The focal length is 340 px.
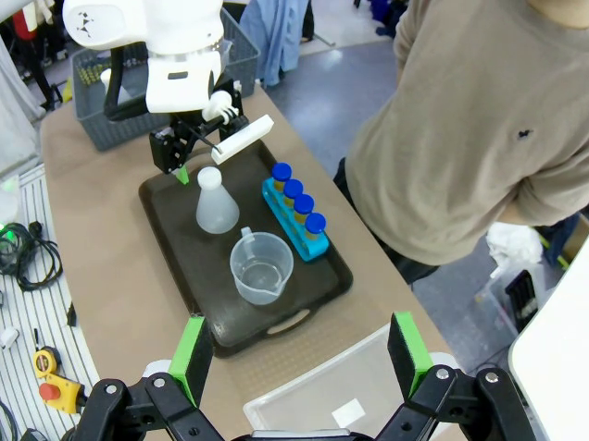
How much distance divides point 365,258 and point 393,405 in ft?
0.941

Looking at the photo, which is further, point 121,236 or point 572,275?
point 572,275

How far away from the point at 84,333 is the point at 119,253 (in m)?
0.173

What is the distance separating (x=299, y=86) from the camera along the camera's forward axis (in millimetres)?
2161

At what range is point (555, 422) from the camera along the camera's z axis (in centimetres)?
51.1

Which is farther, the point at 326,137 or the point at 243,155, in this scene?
the point at 326,137

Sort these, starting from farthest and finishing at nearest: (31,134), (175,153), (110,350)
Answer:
1. (31,134)
2. (110,350)
3. (175,153)

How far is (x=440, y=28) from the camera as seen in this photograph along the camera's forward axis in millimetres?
397

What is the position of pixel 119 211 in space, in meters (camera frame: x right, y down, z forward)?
(-0.367, -0.021, 0.640)

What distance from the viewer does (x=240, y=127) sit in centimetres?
36.4

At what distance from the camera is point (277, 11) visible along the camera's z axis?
5.127ft

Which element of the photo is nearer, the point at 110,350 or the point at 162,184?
the point at 110,350

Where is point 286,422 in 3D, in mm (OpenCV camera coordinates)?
(-13, 339, 493)

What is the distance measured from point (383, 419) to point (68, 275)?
0.658 m

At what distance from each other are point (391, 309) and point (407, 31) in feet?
1.642

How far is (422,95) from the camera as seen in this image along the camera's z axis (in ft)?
1.557

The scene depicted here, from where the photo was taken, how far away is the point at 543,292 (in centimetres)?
136.8

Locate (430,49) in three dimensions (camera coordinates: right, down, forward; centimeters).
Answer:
(20.2, -25.6, 42.9)

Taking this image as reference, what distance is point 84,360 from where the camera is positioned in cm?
61.1

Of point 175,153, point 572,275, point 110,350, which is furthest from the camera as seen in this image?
point 572,275

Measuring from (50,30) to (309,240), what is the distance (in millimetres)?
2798

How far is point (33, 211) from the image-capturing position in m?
0.754

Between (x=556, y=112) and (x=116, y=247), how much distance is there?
762 millimetres
